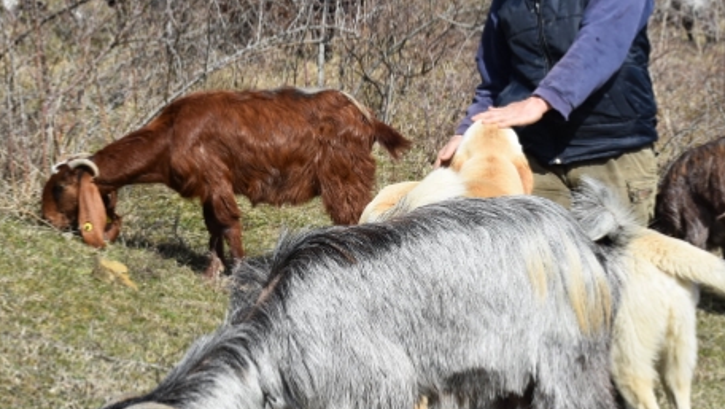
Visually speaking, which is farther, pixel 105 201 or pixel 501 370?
pixel 105 201

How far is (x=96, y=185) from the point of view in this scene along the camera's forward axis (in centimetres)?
923

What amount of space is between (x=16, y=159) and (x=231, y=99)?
176 centimetres

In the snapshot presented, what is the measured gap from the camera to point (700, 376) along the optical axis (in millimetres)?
8778

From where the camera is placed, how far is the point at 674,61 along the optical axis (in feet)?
45.9

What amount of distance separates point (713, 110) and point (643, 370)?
287 inches

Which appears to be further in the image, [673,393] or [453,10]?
[453,10]

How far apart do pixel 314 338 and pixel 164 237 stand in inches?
232

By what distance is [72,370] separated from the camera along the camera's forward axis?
661 cm

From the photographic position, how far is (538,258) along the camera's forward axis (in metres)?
4.62

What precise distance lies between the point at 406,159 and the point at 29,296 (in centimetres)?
538

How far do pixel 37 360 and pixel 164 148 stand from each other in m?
2.86

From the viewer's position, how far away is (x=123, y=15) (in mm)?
10714

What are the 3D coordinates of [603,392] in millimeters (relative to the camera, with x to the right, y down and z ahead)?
(860, 670, 4764)

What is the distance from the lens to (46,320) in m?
7.35

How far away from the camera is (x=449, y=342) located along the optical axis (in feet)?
14.8

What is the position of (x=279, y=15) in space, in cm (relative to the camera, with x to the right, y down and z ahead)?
(-78, -177, 1249)

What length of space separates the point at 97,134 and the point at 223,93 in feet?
5.77

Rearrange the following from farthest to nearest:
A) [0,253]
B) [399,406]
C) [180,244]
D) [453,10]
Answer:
1. [453,10]
2. [180,244]
3. [0,253]
4. [399,406]

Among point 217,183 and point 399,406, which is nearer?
point 399,406

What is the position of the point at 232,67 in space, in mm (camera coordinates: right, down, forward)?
(-1200, -1267, 12356)

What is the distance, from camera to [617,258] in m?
5.17

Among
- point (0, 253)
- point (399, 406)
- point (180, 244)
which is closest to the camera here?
point (399, 406)
